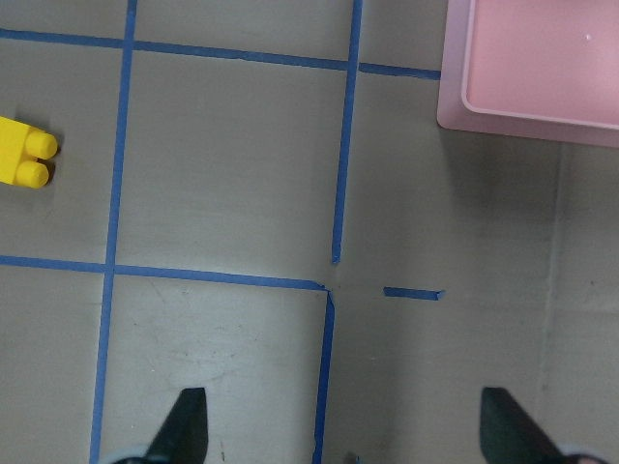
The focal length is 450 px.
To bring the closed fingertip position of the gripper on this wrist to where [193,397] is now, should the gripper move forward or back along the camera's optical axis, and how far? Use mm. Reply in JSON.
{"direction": "back", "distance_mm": 24}

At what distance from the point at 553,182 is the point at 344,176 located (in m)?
0.230

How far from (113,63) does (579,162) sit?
1.695 feet

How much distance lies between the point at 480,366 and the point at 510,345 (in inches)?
1.60

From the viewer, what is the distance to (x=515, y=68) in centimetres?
48.5

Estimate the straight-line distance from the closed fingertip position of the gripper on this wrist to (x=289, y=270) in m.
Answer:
0.329

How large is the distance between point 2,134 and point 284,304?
1.091 ft

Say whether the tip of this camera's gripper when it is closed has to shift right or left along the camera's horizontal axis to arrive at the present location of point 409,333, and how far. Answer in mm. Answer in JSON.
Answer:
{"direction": "right", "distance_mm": 94}

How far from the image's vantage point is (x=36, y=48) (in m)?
0.476

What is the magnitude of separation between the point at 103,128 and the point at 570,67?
50.8cm

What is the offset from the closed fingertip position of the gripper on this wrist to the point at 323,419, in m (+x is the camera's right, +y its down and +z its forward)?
(0.000, 0.145, 0.330)

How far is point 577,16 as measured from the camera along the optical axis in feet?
1.594

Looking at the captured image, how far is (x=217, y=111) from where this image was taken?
48.2 centimetres

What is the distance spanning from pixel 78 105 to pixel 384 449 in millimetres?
498

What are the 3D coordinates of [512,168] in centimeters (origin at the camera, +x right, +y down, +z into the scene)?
(21.9, -7.1, 49.0)

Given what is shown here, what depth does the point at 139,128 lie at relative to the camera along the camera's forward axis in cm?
48.0

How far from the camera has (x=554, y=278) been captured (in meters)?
0.494

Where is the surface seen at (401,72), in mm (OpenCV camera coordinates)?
(97, -174, 485)

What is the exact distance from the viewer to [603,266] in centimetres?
49.5

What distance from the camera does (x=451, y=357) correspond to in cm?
49.3

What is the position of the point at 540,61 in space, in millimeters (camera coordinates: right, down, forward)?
(248, -187, 486)

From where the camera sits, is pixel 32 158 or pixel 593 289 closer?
pixel 32 158

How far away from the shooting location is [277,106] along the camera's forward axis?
1.585 feet
